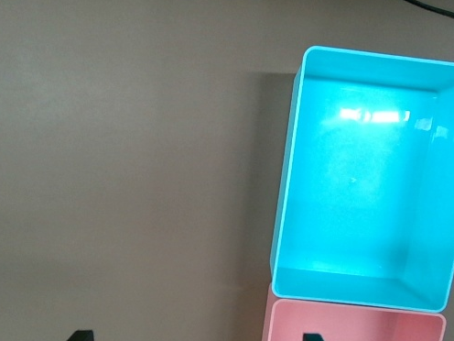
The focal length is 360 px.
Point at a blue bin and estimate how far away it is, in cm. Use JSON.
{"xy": [383, 145], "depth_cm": 54.2}
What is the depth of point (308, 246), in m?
0.57
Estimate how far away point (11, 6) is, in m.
0.51
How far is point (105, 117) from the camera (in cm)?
53.2
